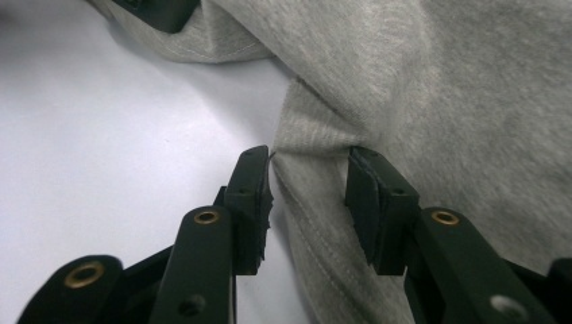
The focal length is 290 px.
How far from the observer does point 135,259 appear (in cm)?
11.1

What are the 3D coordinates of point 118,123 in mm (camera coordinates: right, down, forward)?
(-77, -18, 134)

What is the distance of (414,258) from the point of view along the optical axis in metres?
0.069

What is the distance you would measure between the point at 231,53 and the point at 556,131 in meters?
0.117

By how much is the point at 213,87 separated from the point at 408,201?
0.339ft

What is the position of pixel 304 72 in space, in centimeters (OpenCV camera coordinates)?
(0.6, -2.7, 8.7)

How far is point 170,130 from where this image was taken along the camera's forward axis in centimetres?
13.1

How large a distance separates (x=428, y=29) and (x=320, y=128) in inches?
2.08

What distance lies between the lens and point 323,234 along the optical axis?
0.087 metres

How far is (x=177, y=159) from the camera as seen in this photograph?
0.411ft

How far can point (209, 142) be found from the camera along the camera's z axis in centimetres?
12.7

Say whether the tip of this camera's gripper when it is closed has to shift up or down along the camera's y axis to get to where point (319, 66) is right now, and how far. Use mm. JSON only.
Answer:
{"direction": "up", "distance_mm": 34}

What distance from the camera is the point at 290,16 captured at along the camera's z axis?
8.5 cm

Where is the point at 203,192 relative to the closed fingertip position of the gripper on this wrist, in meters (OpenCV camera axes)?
(-0.042, 0.006, 0.007)

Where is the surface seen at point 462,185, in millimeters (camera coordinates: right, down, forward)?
(56, 8, 93)

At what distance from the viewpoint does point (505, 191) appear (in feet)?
0.287

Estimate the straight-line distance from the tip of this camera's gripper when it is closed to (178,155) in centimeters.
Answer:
5.7

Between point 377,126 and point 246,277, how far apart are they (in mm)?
70

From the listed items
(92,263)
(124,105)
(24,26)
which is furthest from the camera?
(24,26)

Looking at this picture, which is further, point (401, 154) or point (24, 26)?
point (24, 26)

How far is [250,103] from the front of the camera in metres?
0.134

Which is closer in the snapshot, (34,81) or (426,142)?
(426,142)

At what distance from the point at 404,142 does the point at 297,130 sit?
0.126ft

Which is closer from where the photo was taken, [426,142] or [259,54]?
[426,142]

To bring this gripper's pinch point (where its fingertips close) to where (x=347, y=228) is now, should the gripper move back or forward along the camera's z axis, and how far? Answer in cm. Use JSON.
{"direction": "back", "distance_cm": 2.2}

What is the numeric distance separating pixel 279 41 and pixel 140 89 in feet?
0.285

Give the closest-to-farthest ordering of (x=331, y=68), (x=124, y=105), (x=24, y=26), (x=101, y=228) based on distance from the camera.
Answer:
(x=331, y=68), (x=101, y=228), (x=124, y=105), (x=24, y=26)
